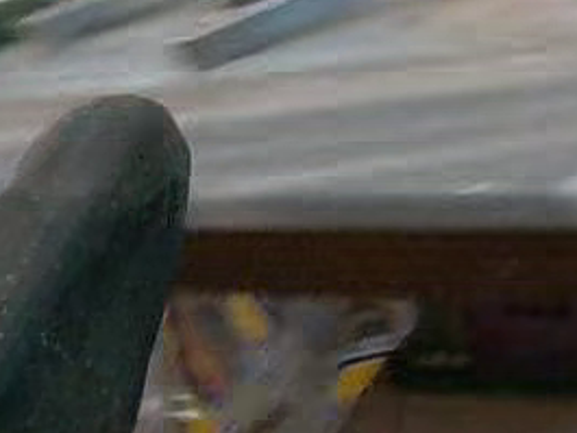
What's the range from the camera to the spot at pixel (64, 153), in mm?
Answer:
87 mm
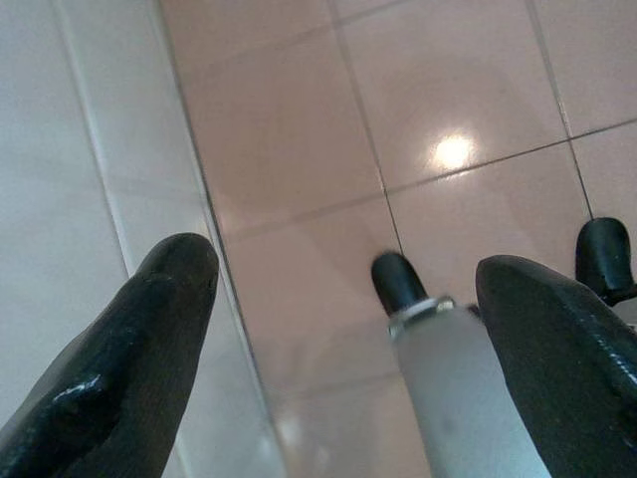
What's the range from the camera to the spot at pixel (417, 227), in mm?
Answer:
645 mm
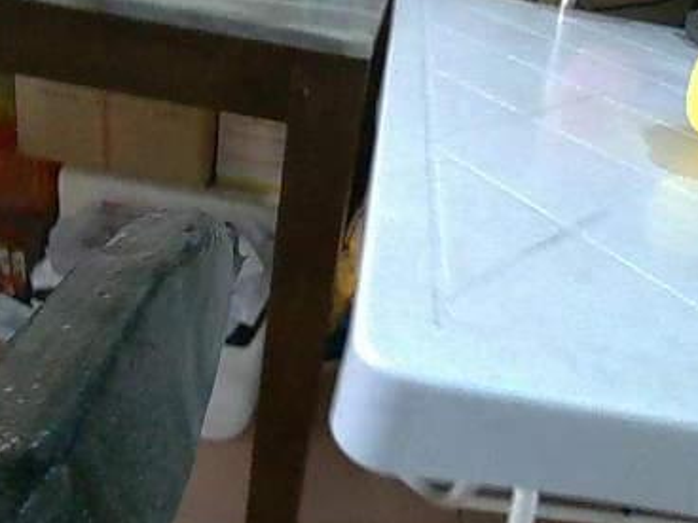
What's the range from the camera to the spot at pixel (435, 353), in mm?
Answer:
253 mm
